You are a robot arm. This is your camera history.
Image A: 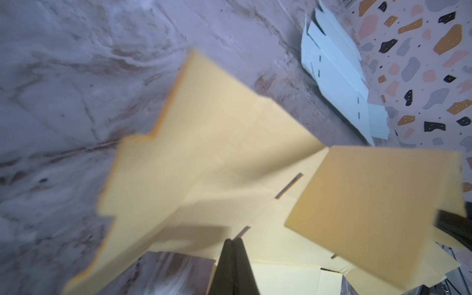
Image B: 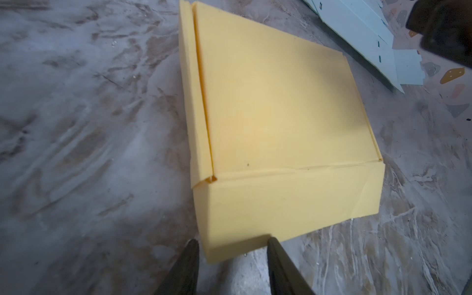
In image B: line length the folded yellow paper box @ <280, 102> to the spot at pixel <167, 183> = 9 centimetres
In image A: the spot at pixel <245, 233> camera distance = 11 centimetres
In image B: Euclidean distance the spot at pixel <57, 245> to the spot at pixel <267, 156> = 11 centimetres
